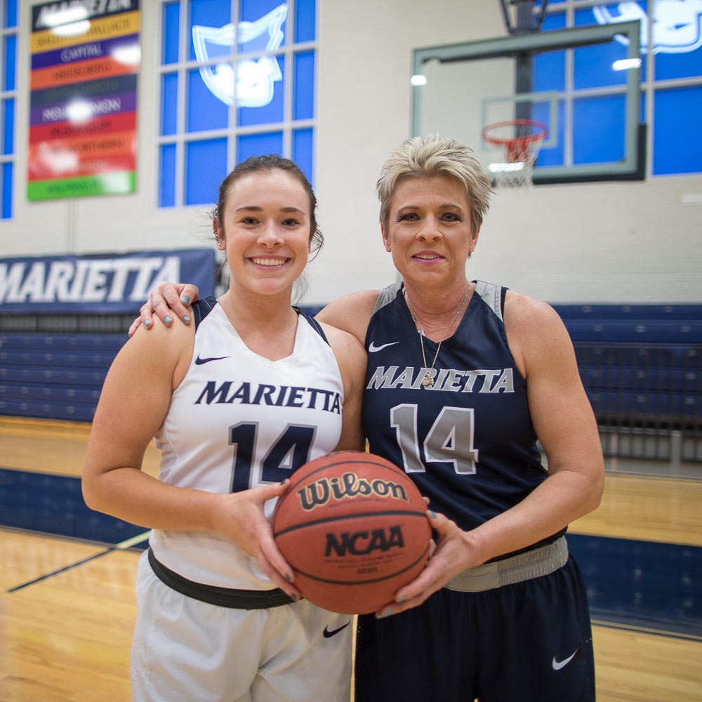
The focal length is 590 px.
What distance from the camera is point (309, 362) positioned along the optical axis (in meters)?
1.15

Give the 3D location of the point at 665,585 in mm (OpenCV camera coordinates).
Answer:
(1385, 1032, 2600)

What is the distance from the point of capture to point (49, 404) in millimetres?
6754

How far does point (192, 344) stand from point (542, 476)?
76cm

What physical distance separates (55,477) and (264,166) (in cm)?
398

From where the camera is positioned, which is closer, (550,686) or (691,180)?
(550,686)

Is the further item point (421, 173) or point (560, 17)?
point (560, 17)

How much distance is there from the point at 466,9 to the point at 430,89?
124cm

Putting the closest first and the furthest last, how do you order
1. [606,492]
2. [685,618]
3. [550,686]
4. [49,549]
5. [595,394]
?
[550,686]
[685,618]
[49,549]
[606,492]
[595,394]

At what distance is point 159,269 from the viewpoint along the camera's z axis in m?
6.30

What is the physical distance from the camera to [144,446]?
3.57ft

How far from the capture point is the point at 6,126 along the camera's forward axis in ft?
25.2

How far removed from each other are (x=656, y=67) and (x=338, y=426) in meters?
5.59

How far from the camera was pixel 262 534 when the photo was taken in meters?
0.92

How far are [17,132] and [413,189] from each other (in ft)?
26.6

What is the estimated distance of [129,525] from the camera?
11.3 feet

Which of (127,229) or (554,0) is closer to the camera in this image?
(554,0)

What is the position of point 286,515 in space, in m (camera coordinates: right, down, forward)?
(-0.11, 0.27, 0.96)

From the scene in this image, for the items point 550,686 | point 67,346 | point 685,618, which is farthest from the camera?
point 67,346

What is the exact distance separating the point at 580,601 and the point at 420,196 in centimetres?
89

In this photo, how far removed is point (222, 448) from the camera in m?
1.05

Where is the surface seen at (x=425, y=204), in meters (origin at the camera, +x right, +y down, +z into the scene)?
(0.15, -0.30, 1.20)

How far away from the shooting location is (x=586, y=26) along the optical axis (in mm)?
4445
